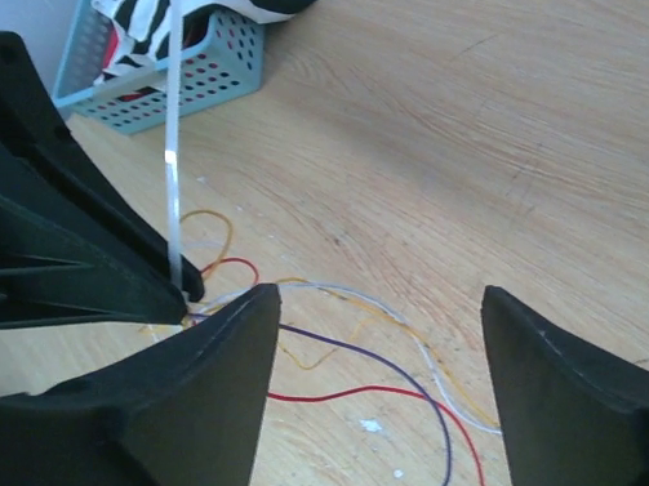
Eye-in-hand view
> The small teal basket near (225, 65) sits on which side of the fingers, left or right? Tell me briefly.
I'd say left.
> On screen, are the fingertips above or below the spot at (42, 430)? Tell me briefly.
The fingertips appear above the spot at (42, 430) in the photo.
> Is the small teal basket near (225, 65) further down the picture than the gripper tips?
No.
